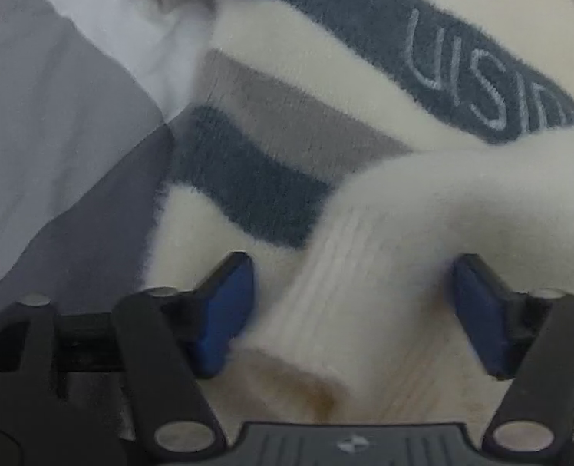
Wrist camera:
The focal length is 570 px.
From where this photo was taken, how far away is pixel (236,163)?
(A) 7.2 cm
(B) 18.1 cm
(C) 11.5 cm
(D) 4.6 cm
B

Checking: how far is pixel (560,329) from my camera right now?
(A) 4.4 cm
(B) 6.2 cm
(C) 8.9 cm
C

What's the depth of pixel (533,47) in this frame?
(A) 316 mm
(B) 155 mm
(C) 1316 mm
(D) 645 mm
A

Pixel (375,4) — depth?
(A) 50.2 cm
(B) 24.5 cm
B

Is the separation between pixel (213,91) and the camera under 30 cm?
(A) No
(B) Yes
B

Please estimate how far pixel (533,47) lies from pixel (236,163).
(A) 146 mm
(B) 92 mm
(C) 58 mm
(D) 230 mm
D

